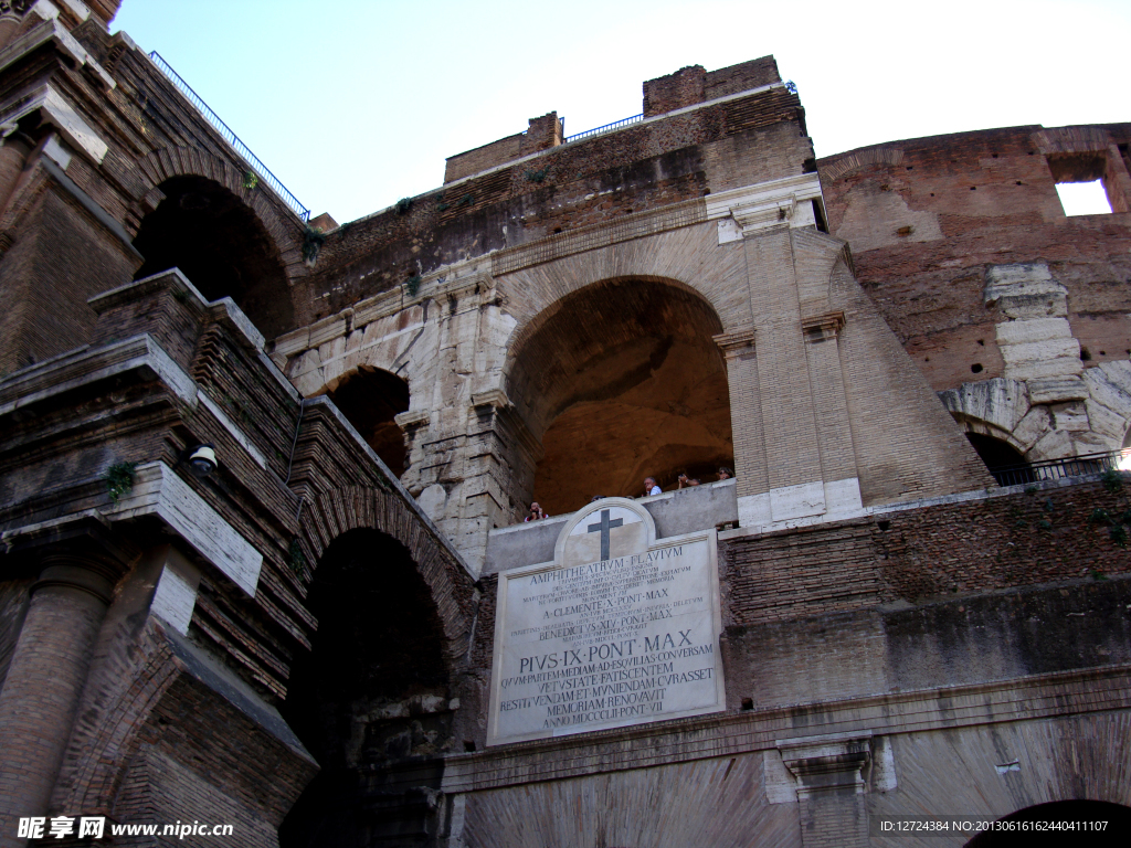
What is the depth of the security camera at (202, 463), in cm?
651.2
